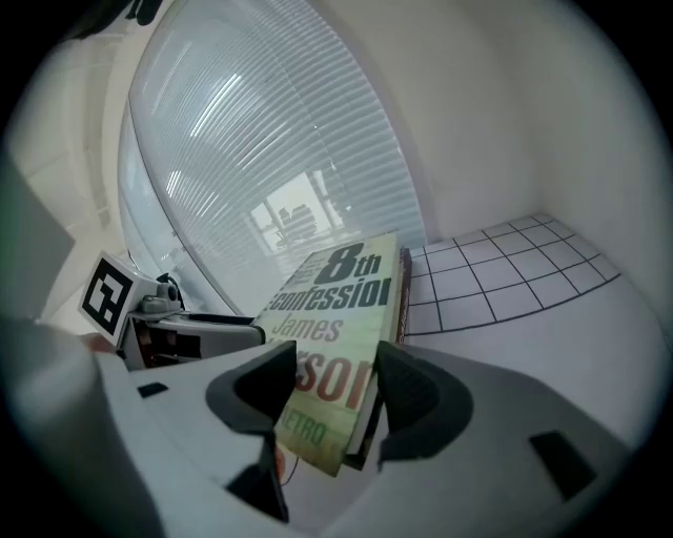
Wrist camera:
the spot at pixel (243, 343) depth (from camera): 12 centimetres
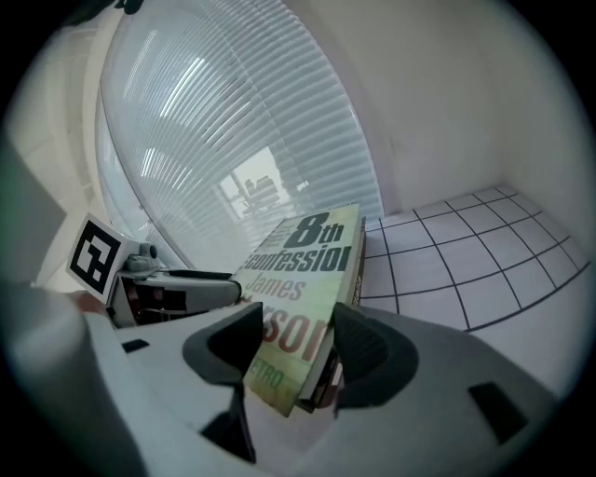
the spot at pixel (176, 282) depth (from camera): 9 centimetres
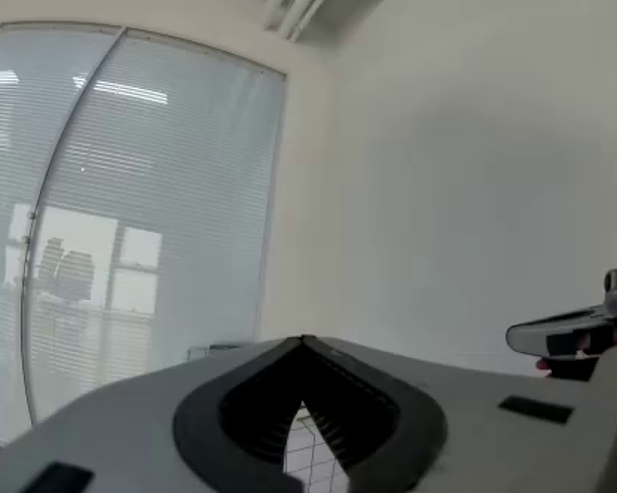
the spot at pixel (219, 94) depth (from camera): 99 centimetres
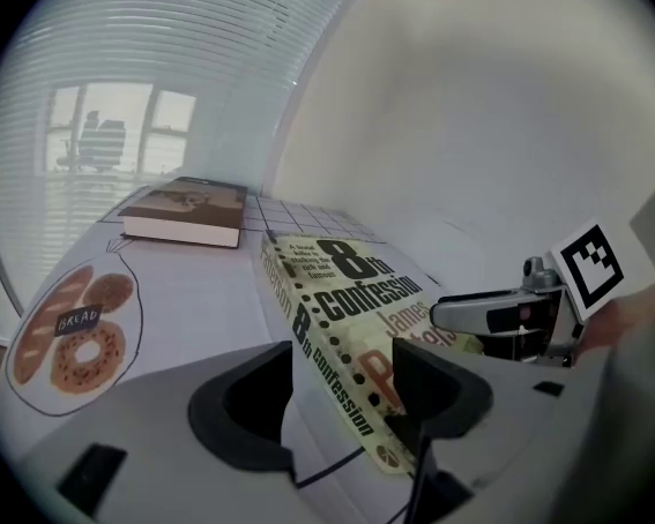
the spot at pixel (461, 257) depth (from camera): 31 centimetres
